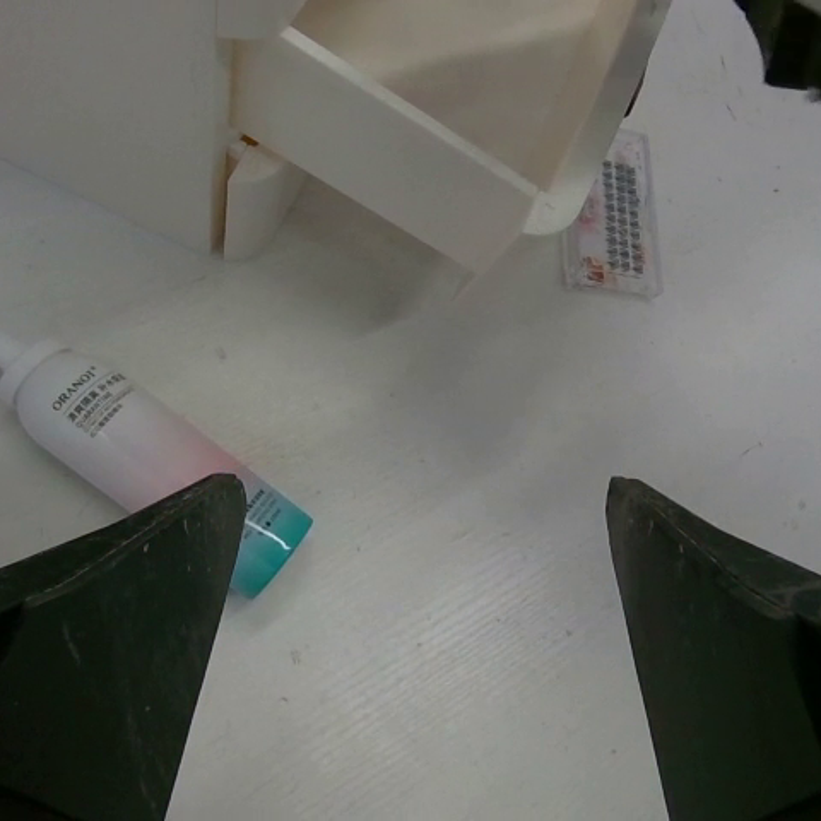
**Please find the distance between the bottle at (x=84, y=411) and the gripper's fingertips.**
It's 18.4 centimetres.

